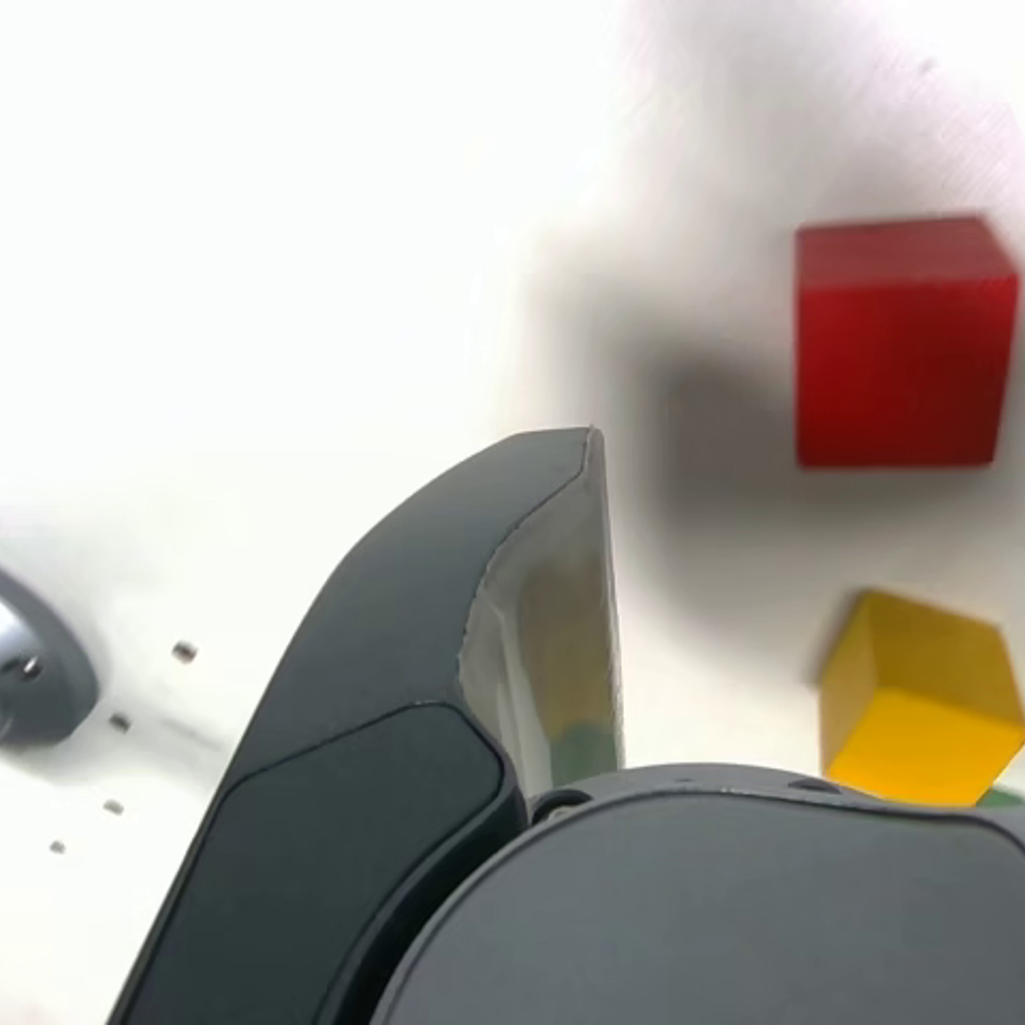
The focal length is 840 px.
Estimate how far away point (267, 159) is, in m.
0.201
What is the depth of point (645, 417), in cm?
22.1
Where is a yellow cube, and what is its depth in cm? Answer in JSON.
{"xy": [921, 705], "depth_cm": 20.7}
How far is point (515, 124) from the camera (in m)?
0.186
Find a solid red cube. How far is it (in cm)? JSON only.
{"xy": [906, 304], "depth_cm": 15.1}
